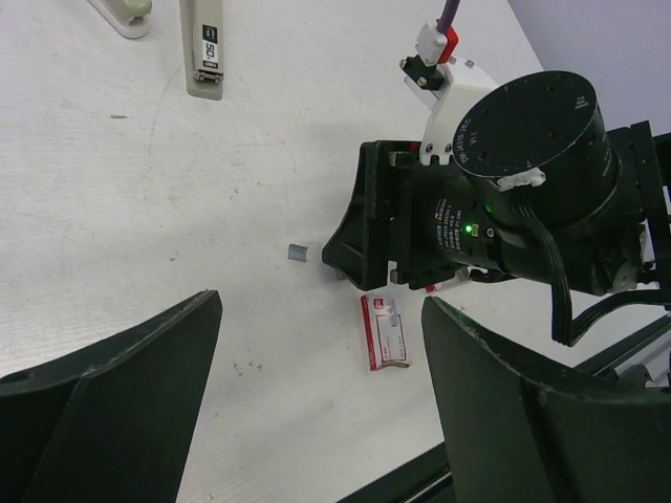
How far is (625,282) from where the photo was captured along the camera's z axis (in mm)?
202

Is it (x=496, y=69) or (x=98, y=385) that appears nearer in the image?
(x=98, y=385)

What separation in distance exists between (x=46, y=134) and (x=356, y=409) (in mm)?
326

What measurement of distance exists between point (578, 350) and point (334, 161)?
1.225 ft

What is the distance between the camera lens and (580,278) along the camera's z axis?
0.197 metres

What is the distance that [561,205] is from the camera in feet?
0.555

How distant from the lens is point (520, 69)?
0.694 meters

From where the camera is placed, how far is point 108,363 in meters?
0.083

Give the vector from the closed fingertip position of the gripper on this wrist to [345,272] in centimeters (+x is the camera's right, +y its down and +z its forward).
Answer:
(1.4, -0.4, 17.2)

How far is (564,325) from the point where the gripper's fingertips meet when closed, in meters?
0.105

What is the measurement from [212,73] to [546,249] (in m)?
0.319

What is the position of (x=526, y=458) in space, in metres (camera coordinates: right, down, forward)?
(0.032, 0.033, 0.067)

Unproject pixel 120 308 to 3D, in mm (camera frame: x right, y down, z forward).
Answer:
(-151, 37, 291)

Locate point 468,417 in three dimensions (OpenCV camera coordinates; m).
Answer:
(0.032, 0.038, 0.097)

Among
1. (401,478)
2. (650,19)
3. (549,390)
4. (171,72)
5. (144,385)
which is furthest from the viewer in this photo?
(650,19)

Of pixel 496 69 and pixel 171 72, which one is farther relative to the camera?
pixel 496 69

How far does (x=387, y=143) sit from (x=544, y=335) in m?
0.352

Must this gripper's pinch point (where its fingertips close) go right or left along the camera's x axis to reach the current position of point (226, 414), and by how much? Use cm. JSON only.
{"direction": "left", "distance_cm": 7.2}

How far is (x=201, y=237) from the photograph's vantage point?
337 millimetres

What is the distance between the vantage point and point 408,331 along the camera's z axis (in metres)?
0.395

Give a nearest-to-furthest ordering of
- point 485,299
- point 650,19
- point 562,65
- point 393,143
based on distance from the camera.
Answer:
point 393,143 < point 485,299 < point 650,19 < point 562,65

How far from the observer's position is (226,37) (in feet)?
1.391

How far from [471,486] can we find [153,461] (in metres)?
0.075

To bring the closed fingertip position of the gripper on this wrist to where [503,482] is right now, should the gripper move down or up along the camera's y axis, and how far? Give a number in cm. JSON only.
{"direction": "down", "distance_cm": 2.6}

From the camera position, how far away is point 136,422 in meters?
0.089

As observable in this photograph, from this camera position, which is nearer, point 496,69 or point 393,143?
point 393,143

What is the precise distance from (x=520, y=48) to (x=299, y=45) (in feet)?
1.533
